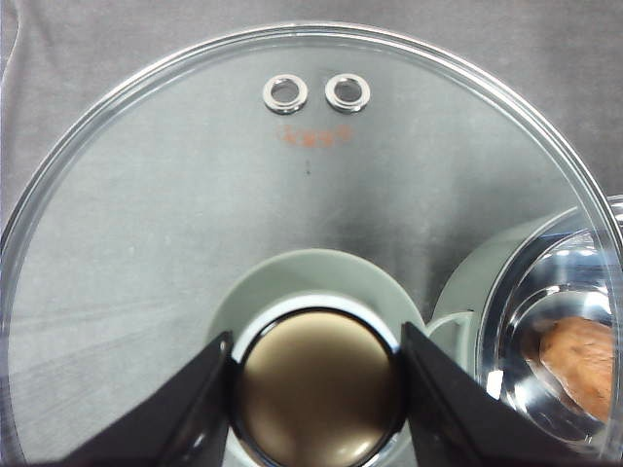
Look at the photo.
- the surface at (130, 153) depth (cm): 44
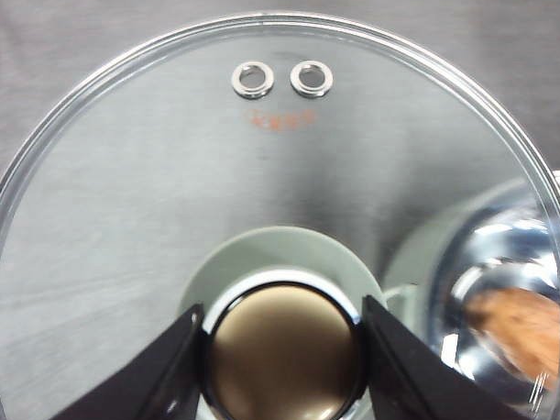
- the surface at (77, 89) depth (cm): 16
